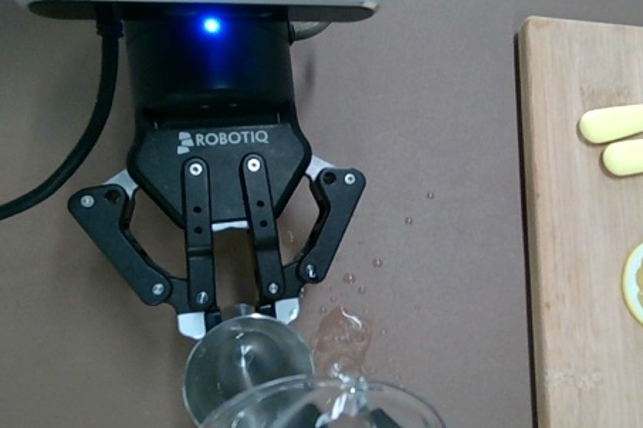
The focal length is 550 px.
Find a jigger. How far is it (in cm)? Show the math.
Pixel: (244, 366)
Edges: (183, 385), (296, 334)
Size in pixels = sqrt((296 - 183)^2 + (385 - 334)^2) = 124 px
Actual size: about 4.4 cm
Distance = focal length * actual size / size in pixels = 550 * 4.4 / 124 = 19.5 cm
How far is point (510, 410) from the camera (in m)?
0.33
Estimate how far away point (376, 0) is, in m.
0.19
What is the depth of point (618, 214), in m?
0.35
